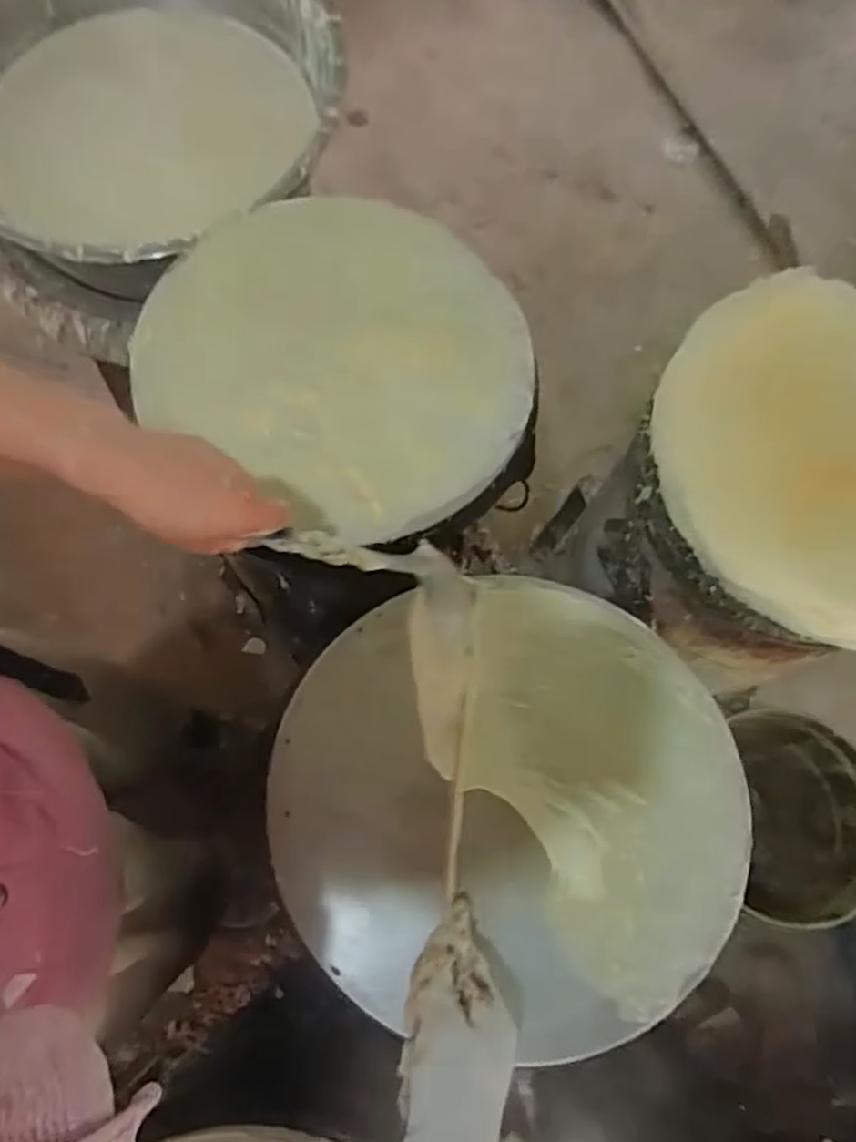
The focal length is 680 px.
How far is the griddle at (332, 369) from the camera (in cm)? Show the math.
Edges: (129, 369), (535, 369)
Physical size ~ 39.6 cm
Size in pixels = 535 - 129 = 406 px
Depth = focal length * physical size / size in pixels = 680 * 39.6 / 406 = 66.3 cm
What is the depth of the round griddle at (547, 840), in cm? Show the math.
Edges: (519, 575), (519, 1066)
Physical size ~ 40.7 cm
Size in pixels = 1066 - 575 = 491 px
Depth = focal length * physical size / size in pixels = 680 * 40.7 / 491 = 56.4 cm
